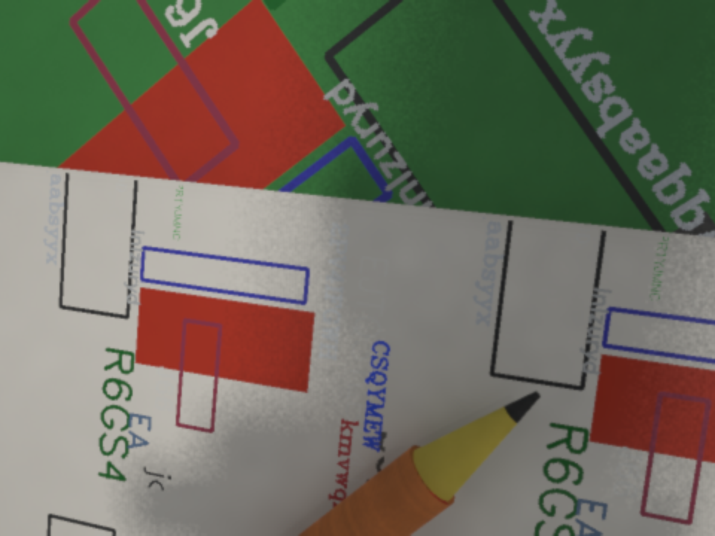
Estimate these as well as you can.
Question: How far back from the spot at (x=577, y=93) is the spot at (x=140, y=311) along the optical axis? Give it in mm. Answer in a sentence.
Answer: In this image, the spot at (x=140, y=311) is behind the spot at (x=577, y=93) by roughly 23 mm.

Question: Estimate how far from the lens the book at (x=380, y=350) is. Give it in mm. Answer in a sentence.
Answer: As far as I can tell, the book at (x=380, y=350) is 146 mm from the camera.

Question: Tell me how far into the scene the spot at (x=67, y=81) sits, measured from the camera. Give it in mm. Answer in a sentence.
Answer: Relative to the camera, the spot at (x=67, y=81) sits at a depth of 177 mm.

Question: Camera distance of the spot at (x=584, y=297)? Give it in mm. Answer in a sentence.
Answer: In camera coordinates, the spot at (x=584, y=297) has a depth of 132 mm.

Question: Between the spot at (x=128, y=496) and the marker at (x=420, y=480), what's closest to the camera? Answer in a sentence.
Answer: In the depth comparison of the spot at (x=128, y=496) and the marker at (x=420, y=480), the closer one is the marker at (x=420, y=480).

Question: What's the distance to the spot at (x=157, y=361) from the camera position? Give it in mm. Answer in a sentence.
Answer: From where the picture was taken, the spot at (x=157, y=361) is about 162 mm away.

Question: Give the depth of the spot at (x=146, y=29) relative to the camera. Give it in mm. Answer in a sentence.
Answer: The camera is separated from the spot at (x=146, y=29) by 169 mm.

Question: Can you measure the marker at (x=420, y=480) to the book at (x=380, y=350)? Give it in mm. Answer in a sentence.
Answer: The actual distance between the marker at (x=420, y=480) and the book at (x=380, y=350) is close to 31 mm.

